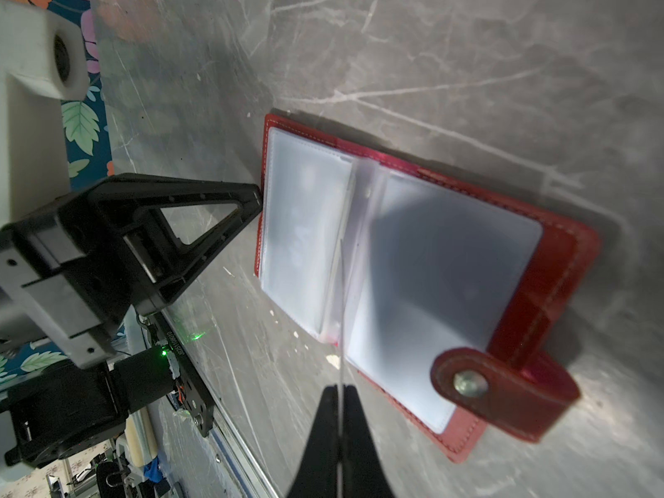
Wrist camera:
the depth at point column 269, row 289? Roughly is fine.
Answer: ~18 cm.
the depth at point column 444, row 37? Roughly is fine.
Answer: ~9 cm.
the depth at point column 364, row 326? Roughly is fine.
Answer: ~14 cm.
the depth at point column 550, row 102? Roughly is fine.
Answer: ~8 cm.
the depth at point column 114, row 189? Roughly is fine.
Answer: ~14 cm.
